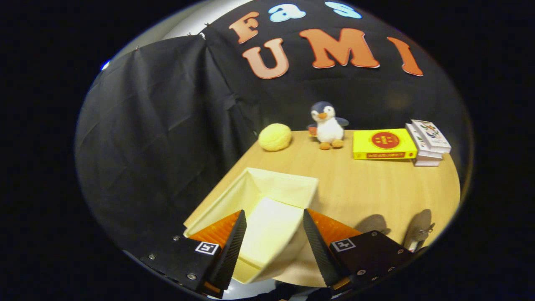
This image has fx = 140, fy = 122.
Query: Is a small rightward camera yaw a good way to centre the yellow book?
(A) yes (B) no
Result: (A)
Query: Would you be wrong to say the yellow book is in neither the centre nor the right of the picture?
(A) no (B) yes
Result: (B)
